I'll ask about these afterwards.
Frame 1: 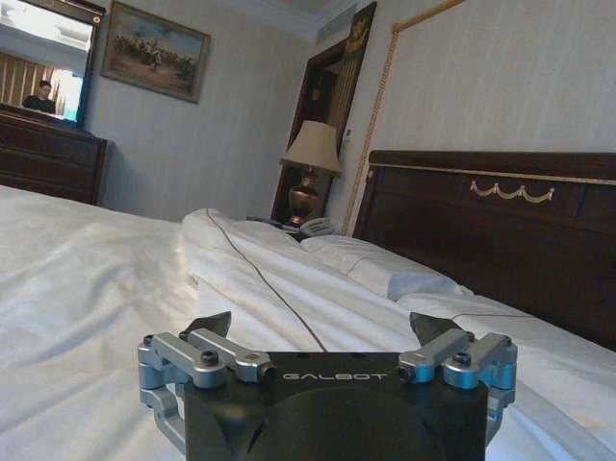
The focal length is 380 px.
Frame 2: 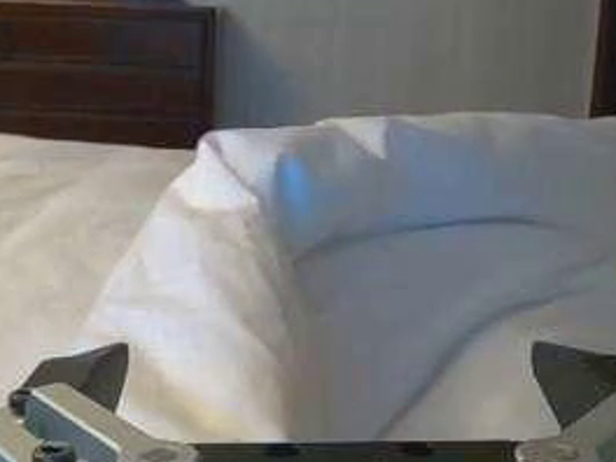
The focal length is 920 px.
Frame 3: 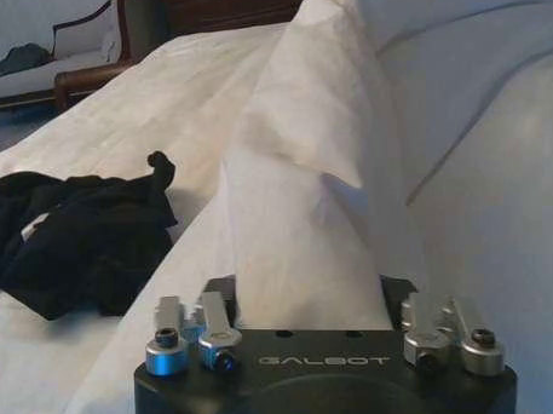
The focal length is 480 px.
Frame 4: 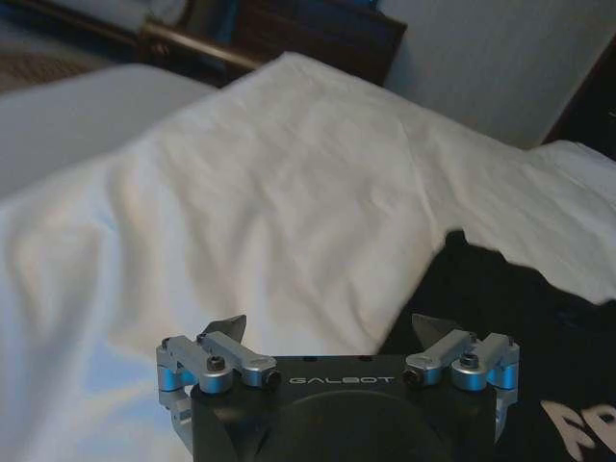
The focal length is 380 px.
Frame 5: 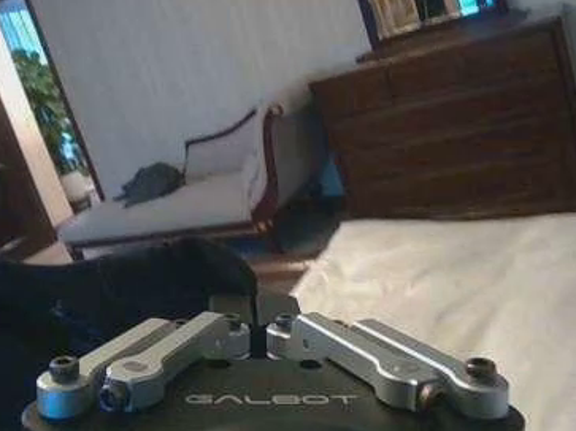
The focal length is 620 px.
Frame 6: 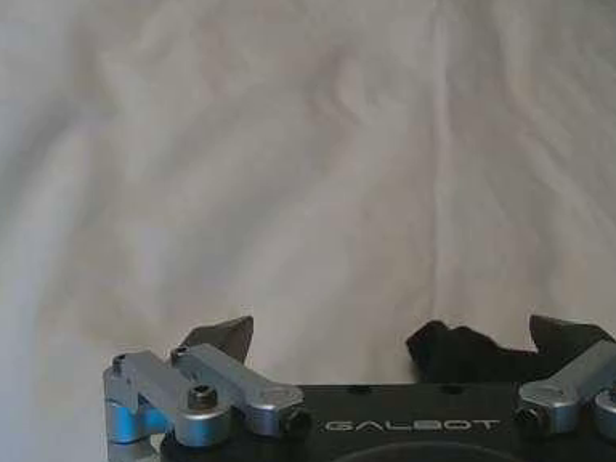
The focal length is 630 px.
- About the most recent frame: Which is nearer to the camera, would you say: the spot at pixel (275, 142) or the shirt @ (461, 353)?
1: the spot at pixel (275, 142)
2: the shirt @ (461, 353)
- 2
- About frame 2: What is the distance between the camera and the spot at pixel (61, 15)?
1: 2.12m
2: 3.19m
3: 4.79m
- 2
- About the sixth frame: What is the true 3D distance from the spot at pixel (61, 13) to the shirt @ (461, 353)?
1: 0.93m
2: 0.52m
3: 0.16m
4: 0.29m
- 4
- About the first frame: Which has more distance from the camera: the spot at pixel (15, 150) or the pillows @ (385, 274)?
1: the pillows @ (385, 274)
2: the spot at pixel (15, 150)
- 2
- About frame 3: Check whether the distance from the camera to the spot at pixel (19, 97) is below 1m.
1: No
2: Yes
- 1
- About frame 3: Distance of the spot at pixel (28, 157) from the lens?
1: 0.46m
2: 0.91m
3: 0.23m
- 2
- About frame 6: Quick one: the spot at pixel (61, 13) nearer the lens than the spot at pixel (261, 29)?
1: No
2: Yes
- 2
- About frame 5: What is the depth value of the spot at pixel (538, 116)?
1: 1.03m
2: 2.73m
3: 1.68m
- 2
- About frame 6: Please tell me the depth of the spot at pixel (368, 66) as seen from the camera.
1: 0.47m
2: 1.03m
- 1
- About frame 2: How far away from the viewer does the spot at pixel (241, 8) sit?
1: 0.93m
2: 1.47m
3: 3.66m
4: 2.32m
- 3
